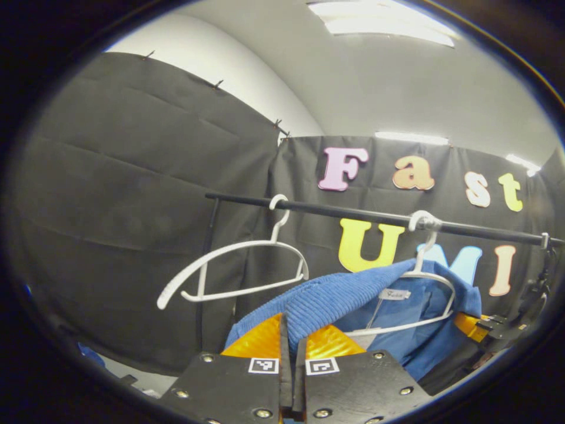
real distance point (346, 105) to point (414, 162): 184.8 cm
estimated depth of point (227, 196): 41.8 cm
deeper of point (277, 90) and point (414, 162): point (277, 90)
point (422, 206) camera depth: 77.2 cm
